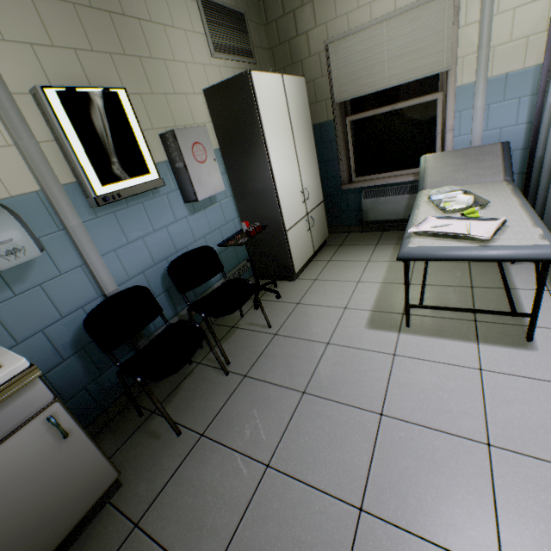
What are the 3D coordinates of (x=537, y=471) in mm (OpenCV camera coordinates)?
(1162, 868, 1221)

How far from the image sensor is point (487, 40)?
2.67 metres

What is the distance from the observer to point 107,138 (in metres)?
1.87

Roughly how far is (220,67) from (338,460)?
11.8 feet

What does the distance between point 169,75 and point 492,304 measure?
130 inches

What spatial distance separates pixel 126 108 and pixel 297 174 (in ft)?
5.91

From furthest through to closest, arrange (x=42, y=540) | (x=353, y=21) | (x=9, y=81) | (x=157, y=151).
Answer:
(x=353, y=21) → (x=157, y=151) → (x=9, y=81) → (x=42, y=540)

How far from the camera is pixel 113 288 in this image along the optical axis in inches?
78.3

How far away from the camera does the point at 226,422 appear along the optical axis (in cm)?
181

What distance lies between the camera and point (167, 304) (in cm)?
245

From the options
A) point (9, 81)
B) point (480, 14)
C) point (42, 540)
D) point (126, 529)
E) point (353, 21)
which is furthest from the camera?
point (353, 21)

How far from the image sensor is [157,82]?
7.52ft

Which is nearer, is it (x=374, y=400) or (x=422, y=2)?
(x=374, y=400)

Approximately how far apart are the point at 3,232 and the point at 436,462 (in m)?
2.42

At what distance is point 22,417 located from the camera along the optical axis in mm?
1161

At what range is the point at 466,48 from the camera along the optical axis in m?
2.80

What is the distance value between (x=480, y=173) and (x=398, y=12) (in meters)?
1.87

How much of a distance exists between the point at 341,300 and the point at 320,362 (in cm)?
83

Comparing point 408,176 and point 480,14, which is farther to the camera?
point 408,176

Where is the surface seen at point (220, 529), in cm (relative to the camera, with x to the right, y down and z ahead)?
(-26, 120, 130)

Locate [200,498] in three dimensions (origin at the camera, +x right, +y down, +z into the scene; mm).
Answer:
(-393, 1164, 1436)

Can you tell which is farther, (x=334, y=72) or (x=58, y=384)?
(x=334, y=72)

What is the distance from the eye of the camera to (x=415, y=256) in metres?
1.76
